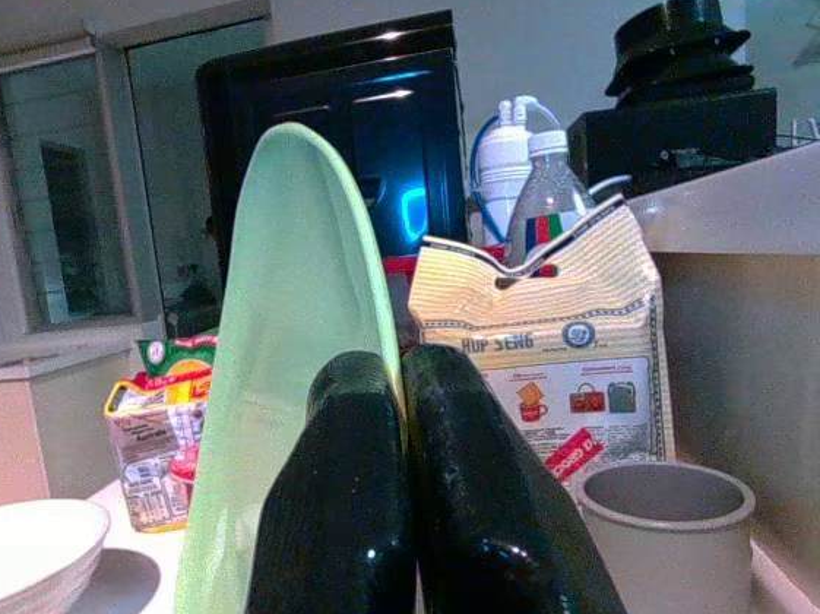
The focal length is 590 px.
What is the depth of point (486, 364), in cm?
37.1
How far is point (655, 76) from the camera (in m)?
0.87
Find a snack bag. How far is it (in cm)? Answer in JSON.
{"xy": [564, 345], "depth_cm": 35.5}
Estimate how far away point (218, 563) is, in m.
0.24
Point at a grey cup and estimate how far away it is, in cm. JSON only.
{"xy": [668, 524], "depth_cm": 28.2}
